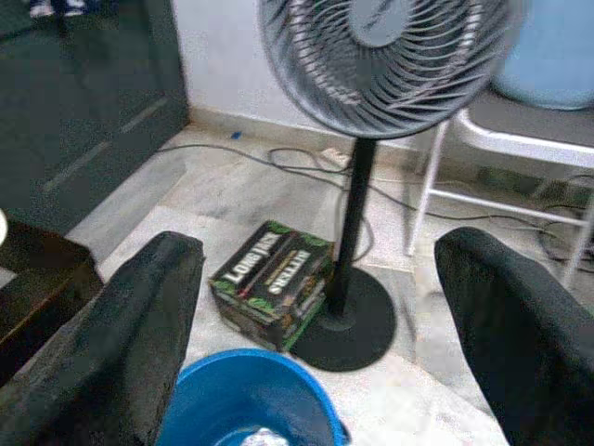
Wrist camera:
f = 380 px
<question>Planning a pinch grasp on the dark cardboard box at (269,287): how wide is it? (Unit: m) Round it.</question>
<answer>0.22 metres.</answer>
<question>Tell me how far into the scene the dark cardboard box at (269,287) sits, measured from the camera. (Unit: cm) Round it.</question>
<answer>74 centimetres.</answer>
